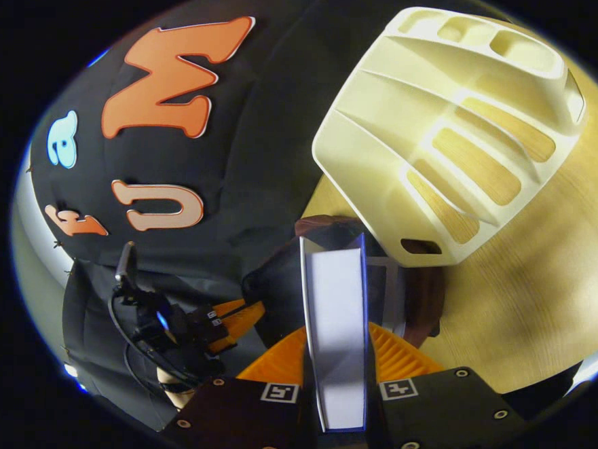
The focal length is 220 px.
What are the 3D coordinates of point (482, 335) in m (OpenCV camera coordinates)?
(0.240, 0.169, 0.174)

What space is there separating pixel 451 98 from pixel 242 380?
436 mm

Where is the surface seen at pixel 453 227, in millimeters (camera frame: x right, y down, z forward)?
(219, 3, 253)

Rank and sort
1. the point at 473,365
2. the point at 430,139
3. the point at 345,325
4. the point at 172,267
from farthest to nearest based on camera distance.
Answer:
1. the point at 172,267
2. the point at 430,139
3. the point at 473,365
4. the point at 345,325

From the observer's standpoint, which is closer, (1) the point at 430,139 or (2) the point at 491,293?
(2) the point at 491,293

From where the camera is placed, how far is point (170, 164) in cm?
46.4

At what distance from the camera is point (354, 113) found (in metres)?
0.264

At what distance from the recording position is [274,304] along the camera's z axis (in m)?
0.267

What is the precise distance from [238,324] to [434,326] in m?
0.285

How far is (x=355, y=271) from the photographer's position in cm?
10.4

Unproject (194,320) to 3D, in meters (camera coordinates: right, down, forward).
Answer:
(-0.136, 0.132, 0.225)

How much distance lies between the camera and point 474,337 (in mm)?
185

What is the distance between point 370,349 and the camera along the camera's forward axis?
0.090 m

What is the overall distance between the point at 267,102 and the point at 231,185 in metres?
0.281

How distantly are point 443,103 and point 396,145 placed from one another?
4.89 inches

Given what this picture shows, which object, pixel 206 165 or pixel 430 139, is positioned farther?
pixel 206 165

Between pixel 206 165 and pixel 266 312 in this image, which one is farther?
pixel 206 165

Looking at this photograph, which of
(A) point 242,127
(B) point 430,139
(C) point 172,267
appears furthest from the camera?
(C) point 172,267

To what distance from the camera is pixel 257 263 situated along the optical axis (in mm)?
870

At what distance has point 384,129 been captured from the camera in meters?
0.286

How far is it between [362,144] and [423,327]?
1.083 ft

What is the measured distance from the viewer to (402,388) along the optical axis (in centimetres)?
5.0

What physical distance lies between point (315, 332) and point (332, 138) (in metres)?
0.288
